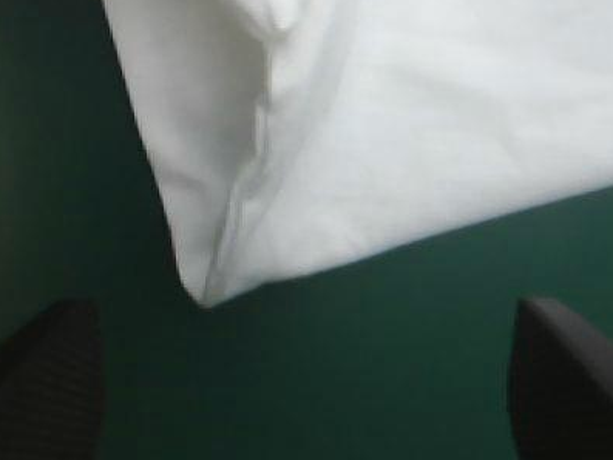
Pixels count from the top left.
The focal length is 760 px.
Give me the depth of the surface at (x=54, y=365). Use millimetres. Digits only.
101
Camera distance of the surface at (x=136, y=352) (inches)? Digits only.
6.9
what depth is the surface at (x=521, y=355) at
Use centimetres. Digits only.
11.7
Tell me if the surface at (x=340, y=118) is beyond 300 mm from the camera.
Nope
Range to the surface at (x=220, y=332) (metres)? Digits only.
0.176
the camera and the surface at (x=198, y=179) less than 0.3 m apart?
Yep
